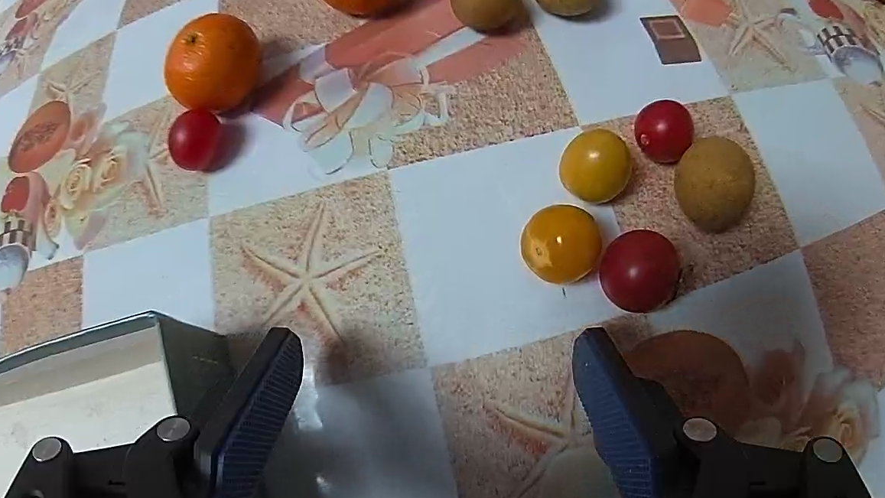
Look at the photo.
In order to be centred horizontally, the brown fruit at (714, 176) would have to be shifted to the left.
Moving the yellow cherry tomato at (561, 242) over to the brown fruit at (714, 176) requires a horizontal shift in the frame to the right.
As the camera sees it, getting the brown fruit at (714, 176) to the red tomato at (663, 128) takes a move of 0.010 metres left, 0.016 metres up and 0.014 metres forward.
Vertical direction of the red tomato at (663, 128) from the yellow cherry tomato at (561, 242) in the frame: up
